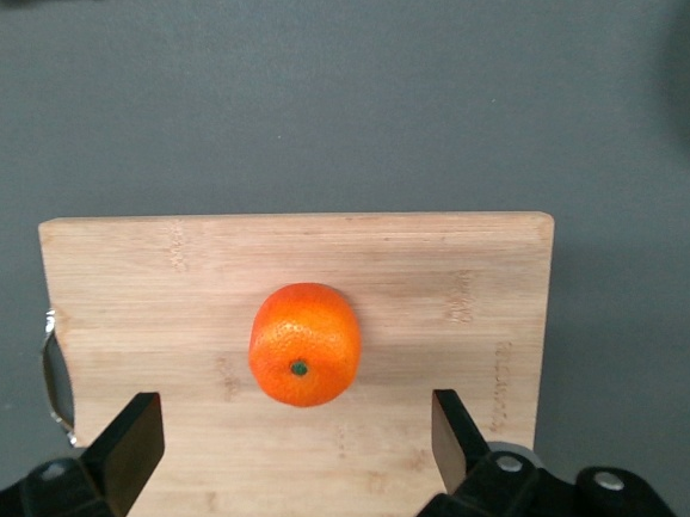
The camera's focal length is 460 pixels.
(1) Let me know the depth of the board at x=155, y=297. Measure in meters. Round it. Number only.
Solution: 0.31
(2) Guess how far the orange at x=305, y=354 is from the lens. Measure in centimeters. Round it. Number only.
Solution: 25
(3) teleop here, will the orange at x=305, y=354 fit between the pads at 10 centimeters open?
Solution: Yes
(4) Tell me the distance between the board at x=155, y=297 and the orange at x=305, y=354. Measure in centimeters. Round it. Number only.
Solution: 12
